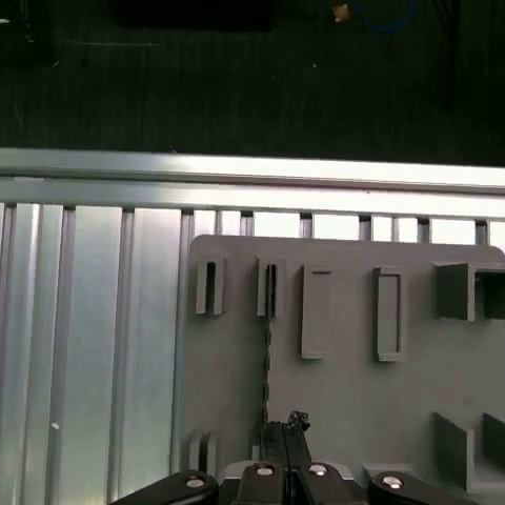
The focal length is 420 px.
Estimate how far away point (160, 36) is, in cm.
113.1
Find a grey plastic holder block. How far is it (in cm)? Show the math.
Location: (391, 300)
Opposite edges: (390, 267), (390, 361)
Apparent size = 361 − 267 = 94 px
True size ≈ 5.8 cm
Depth = focal length × true size ÷ apparent size = 420 × 5.8 ÷ 94 = 25.9 cm
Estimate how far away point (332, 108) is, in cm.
113.2
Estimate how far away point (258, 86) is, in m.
1.130
